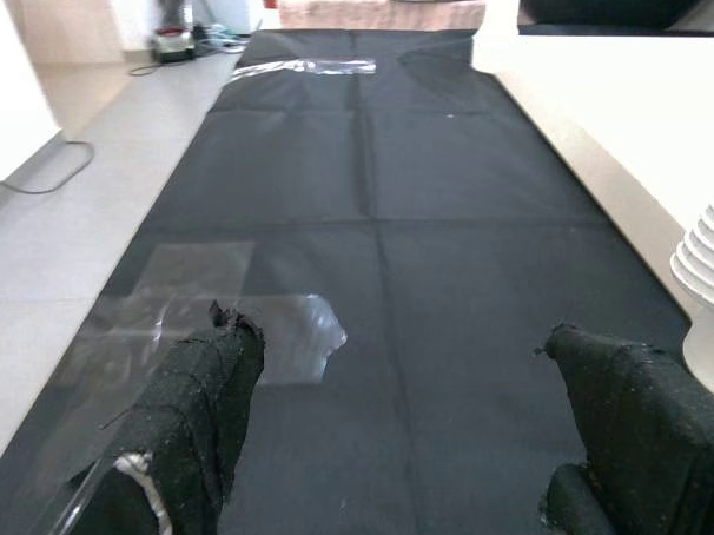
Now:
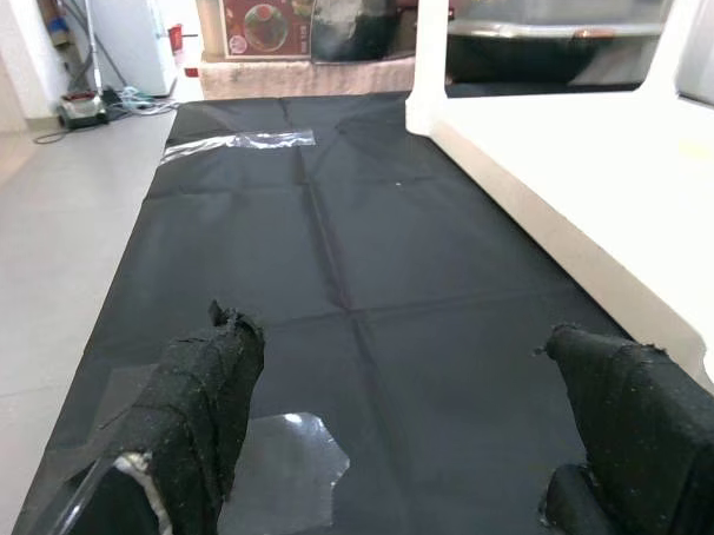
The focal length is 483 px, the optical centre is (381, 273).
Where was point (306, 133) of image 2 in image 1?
[368, 63]
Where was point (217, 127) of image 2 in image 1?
[284, 53]
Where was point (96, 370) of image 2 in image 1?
[139, 247]
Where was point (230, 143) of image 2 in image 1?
[292, 67]
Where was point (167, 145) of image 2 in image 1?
[236, 67]
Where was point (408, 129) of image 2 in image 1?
[472, 65]
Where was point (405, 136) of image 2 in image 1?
[468, 71]
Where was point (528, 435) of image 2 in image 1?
[526, 348]
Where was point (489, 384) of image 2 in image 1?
[498, 300]
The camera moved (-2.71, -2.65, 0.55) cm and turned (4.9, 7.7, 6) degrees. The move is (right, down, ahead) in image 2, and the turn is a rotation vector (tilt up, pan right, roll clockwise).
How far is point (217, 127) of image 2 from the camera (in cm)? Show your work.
Match in image 1: (284, 53)
Lens distortion: small
Without the rotation = (284, 53) rotated by (-4.9, -7.7, -6) degrees = (198, 108)
Disparity in x = 198 - 217 = -19 px
Pixels from centre = 198 - 381 = -183 px
Depth = (focal length * move right - pixels from centre * move ahead) / disparity = (483 * (-2.71) - (-183) * 0.55) / (-19) = (-1308.93 - (-100.65)) / (-19) = -1208.28 / (-19) = 63.6 cm
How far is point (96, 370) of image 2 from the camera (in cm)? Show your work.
Match in image 1: (139, 247)
Lens distortion: small
Without the rotation = (139, 247) rotated by (-4.9, -7.7, -6) degrees = (52, 319)
Disparity in y = 319 - 370 = -51 px
Pixels from centre = 319 - 273 = 46 px
Depth = (focal length * move down - pixels from centre * move ahead) / disparity = (483 * (-2.65) - 46 * 0.55) / (-51) = (-1279.95 - 25.3) / (-51) = -1305.25 / (-51) = 25.6 cm
